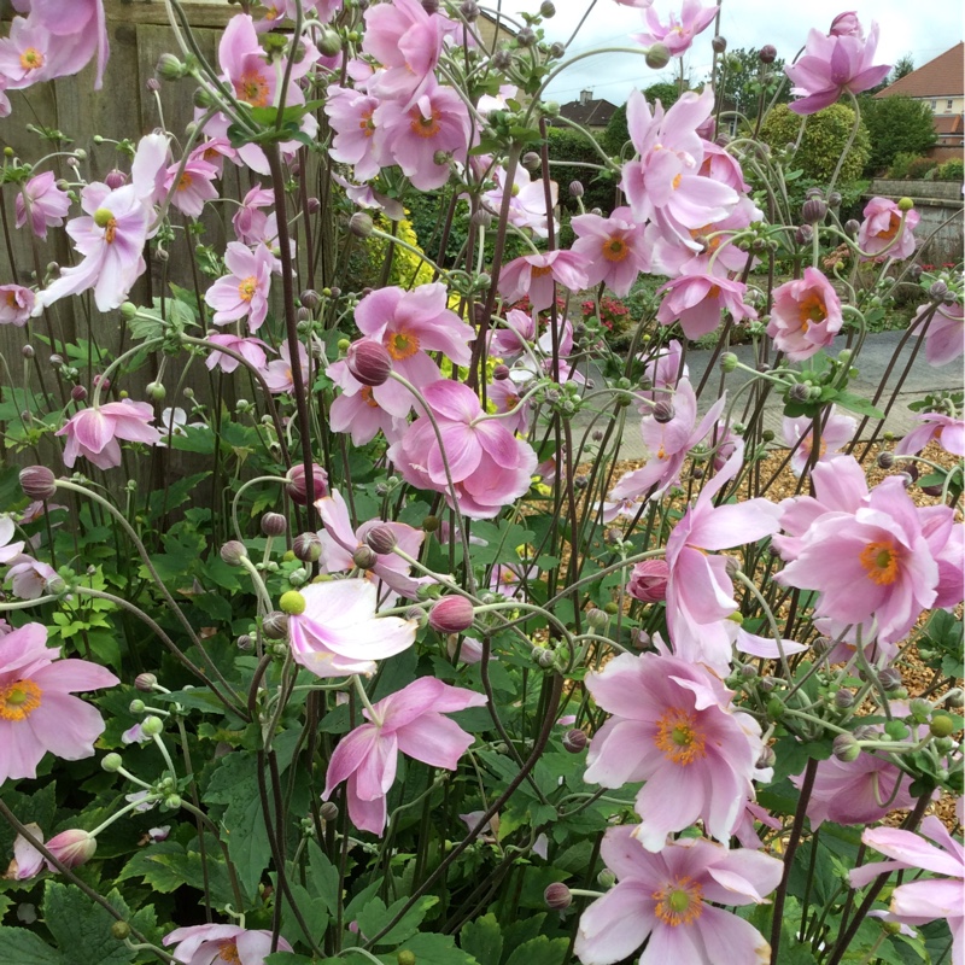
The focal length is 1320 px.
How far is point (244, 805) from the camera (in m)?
0.522
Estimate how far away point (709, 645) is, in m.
0.443
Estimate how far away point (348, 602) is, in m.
0.424
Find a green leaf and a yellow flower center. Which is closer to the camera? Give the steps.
Green leaf: at (241, 817), depth ≈ 52.0 cm
Yellow flower center: at (680, 737), depth ≈ 44.2 cm
Compare the depths: 44.2 < 52.0
Closer: yellow flower center
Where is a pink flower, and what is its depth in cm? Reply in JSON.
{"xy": [707, 569], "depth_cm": 43.1}
